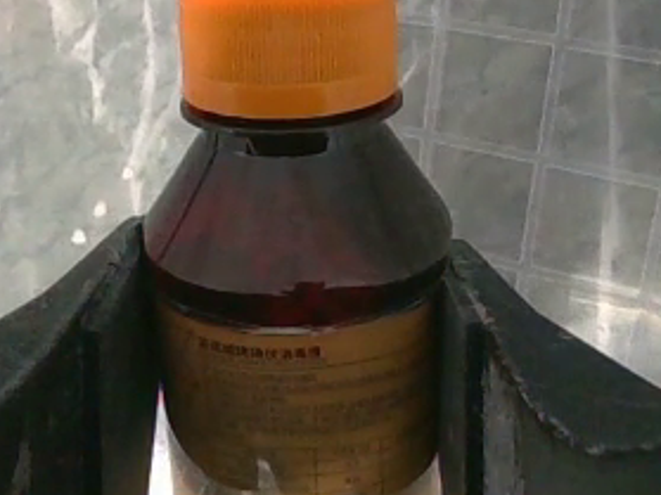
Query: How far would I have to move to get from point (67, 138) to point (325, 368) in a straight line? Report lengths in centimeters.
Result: 12.3 centimeters
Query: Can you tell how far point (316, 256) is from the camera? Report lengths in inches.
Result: 4.6 inches
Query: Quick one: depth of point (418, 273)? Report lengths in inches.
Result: 4.9 inches
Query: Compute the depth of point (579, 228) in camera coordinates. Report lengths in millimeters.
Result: 170 millimeters
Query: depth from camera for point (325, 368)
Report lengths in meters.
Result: 0.119 meters
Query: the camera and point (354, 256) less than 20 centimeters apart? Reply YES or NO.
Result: YES
